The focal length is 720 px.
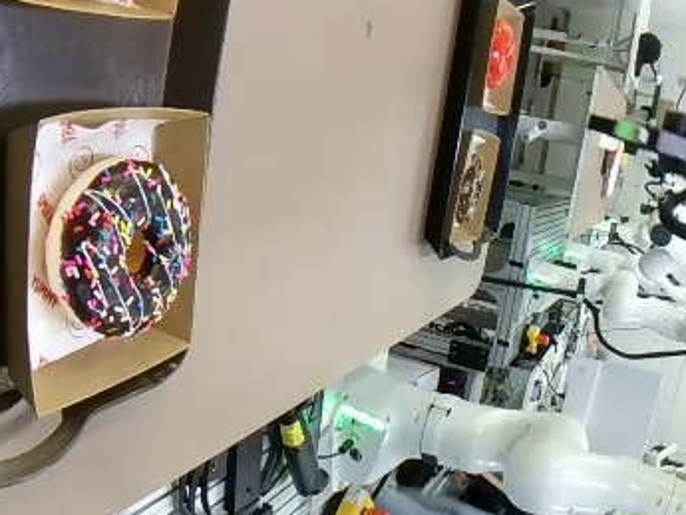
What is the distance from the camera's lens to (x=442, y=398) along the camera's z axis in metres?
1.123

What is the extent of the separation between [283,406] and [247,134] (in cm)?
26.1

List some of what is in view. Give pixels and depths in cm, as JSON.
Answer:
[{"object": "sprinkled donut", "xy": [126, 245], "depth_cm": 35.8}]

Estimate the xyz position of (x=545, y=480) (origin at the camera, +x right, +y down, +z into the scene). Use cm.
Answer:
(28.3, 31.3, 95.1)

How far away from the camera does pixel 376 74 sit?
669 mm

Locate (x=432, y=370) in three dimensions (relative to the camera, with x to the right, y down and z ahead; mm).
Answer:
(342, 436, 2733)

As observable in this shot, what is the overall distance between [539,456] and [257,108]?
0.703 metres

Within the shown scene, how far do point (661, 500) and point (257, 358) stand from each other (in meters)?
0.641

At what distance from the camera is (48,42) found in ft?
1.065

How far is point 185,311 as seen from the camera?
0.431m

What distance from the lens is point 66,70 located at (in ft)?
1.118

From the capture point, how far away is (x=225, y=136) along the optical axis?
48.1 centimetres

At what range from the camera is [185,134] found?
40.3cm

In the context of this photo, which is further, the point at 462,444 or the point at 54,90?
the point at 462,444

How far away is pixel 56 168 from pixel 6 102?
0.146 ft

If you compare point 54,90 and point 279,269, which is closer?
point 54,90

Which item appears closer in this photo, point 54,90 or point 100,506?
point 54,90

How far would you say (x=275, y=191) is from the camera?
55.5 cm
